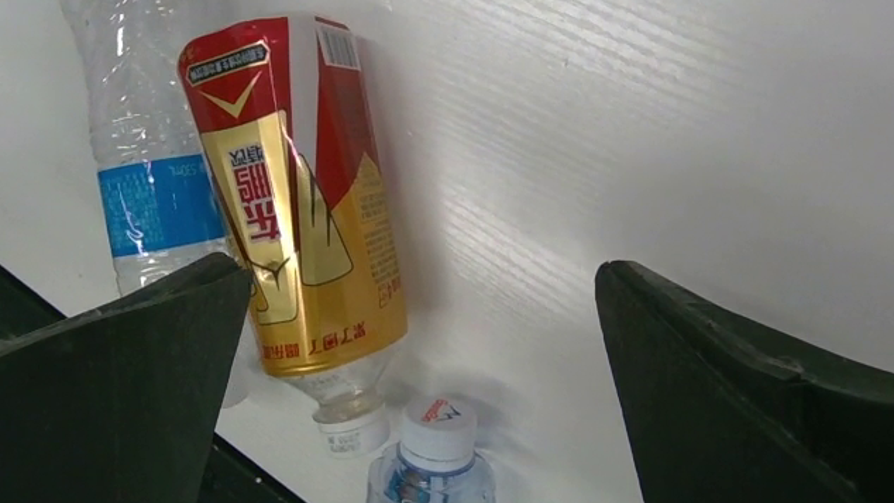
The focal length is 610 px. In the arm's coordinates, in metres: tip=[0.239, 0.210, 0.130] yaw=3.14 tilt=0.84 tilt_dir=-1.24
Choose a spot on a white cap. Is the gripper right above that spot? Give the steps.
White cap: at (440, 419)
Where the gripper would land: (520, 210)
Error right in the picture ~ -0.025 m
Error up in the picture ~ -0.084 m
Picture right, in the arm's axes = (cos(yaw), sin(yaw)) = (cos(3.14), sin(3.14)) = (-1.000, 0.002)
Picture up, in the arm's axes = (-sin(yaw), cos(yaw)) = (-0.002, -1.000)
Move = error right * picture right + error up * picture up = -0.025 * (-1.000, 0.002) + (-0.084) * (-0.002, -1.000) = (0.025, 0.084) m
Target = tip + move = (0.239, 0.210) + (0.025, 0.084) = (0.264, 0.294) m
Distance to move = sqrt(0.025**2 + 0.084**2) = 0.088 m
Lined up (within 0.02 m)? 0.088 >= 0.02, so no
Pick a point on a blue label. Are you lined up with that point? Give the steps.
Blue label: at (158, 195)
Where the gripper would land: (520, 210)
Error right in the picture ~ -0.144 m
Error up in the picture ~ 0.007 m
Picture right, in the arm's axes = (cos(yaw), sin(yaw)) = (cos(3.14), sin(3.14)) = (-1.000, 0.002)
Picture up, in the arm's axes = (-sin(yaw), cos(yaw)) = (-0.002, -1.000)
Move = error right * picture right + error up * picture up = -0.144 * (-1.000, 0.002) + 0.007 * (-0.002, -1.000) = (0.144, -0.007) m
Target = tip + move = (0.239, 0.210) + (0.144, -0.007) = (0.383, 0.203) m
Distance to move = sqrt(0.144**2 + (-0.007)**2) = 0.144 m
Lined up (within 0.02 m)? 0.144 >= 0.02, so no
